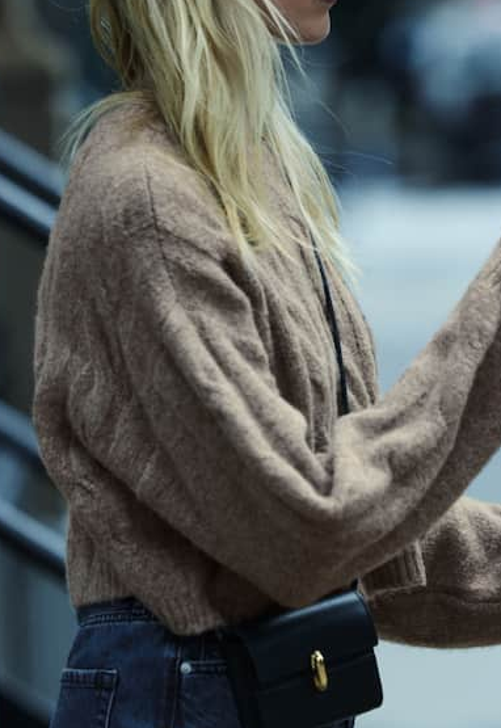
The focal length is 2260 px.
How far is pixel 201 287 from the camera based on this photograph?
2.36 meters

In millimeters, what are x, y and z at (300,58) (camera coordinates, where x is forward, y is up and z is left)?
(2766, 370, -61)

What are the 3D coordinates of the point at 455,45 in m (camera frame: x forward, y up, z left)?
(57.67, 8.05, -5.19)

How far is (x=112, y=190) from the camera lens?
7.89ft

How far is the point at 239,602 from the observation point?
2471 mm

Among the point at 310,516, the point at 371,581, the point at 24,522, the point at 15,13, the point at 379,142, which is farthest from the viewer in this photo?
the point at 379,142

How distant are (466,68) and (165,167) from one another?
177ft

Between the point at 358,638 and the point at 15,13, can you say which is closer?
the point at 358,638

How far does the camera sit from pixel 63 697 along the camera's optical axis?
2536 millimetres

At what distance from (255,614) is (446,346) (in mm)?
362

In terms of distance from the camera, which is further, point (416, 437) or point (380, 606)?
point (380, 606)

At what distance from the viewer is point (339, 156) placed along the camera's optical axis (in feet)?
9.50

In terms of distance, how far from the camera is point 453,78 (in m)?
55.9

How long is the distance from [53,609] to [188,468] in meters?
4.84

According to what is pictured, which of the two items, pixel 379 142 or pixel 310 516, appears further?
pixel 379 142

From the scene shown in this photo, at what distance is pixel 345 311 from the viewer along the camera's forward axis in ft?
8.51

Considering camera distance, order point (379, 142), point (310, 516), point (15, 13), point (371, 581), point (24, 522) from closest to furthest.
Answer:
1. point (310, 516)
2. point (371, 581)
3. point (24, 522)
4. point (15, 13)
5. point (379, 142)

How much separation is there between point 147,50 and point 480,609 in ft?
2.81

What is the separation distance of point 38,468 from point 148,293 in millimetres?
4903

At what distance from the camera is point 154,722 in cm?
243

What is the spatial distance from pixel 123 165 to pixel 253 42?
0.21 m

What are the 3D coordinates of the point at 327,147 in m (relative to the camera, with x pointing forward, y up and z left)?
(2.92, 0.28, -0.10)

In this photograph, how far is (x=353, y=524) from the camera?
2.35 meters
